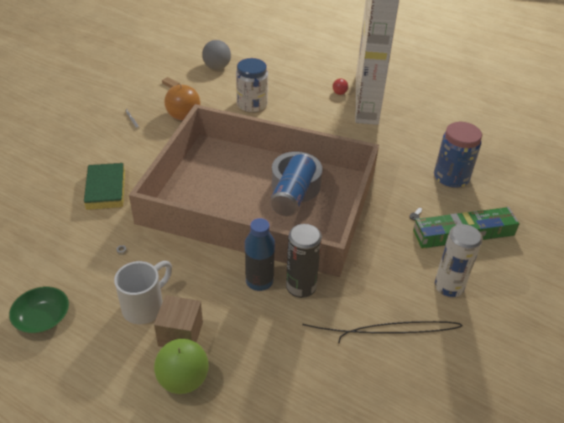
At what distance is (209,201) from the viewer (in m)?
1.249

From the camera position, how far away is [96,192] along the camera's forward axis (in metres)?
1.226

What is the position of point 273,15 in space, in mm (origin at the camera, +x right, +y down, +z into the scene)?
(-25, -556, 1805)

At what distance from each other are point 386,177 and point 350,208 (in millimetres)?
129

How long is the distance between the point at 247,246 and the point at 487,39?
108.8 centimetres

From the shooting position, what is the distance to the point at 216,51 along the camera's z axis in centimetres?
153.8

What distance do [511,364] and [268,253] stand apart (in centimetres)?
42.6

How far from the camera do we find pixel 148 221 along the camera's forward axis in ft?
3.889

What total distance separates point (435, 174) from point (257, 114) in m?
0.429

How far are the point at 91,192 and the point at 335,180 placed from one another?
483mm

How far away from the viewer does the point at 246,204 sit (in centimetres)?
124.6

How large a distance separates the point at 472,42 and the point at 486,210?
0.711m

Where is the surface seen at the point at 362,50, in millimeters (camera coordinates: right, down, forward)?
(180, -361, 1426)

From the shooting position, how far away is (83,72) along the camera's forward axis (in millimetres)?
1565

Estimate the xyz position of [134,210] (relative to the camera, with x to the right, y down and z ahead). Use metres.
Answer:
(-0.271, -0.002, 1.174)

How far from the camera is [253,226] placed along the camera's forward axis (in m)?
1.015

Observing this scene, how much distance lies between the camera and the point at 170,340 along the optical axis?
99.4 cm

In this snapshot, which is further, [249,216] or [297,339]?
[249,216]

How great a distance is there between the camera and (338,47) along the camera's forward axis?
1.690 meters
